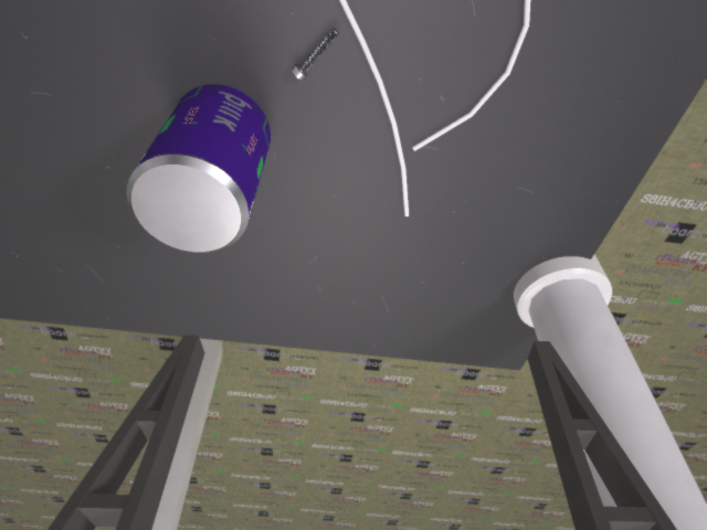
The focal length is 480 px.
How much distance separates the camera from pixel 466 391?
1977mm

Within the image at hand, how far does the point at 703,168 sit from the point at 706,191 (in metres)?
0.08

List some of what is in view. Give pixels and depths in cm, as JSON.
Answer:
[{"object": "bolt", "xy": [314, 55], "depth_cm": 33.4}, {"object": "can", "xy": [202, 170], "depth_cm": 27.9}]

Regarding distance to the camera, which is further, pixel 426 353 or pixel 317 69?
pixel 426 353

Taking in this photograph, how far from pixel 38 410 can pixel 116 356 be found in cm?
61.6

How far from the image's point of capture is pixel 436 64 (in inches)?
13.58

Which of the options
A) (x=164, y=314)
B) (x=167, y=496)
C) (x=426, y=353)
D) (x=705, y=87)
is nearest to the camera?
(x=164, y=314)

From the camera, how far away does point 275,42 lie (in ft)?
1.10

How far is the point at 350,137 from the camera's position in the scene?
0.38 m

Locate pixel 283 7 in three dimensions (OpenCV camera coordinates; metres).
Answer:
(-0.046, -0.171, 0.321)

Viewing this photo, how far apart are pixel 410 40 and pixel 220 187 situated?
0.17 m

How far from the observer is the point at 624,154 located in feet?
1.28

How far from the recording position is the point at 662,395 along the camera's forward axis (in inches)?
77.98

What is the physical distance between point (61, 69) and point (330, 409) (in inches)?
74.50

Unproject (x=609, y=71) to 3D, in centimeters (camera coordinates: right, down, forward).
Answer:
(18.3, -13.9, 34.7)

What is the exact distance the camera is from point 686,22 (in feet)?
1.06

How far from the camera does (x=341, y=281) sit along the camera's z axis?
49.1cm

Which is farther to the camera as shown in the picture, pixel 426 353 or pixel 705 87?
pixel 705 87
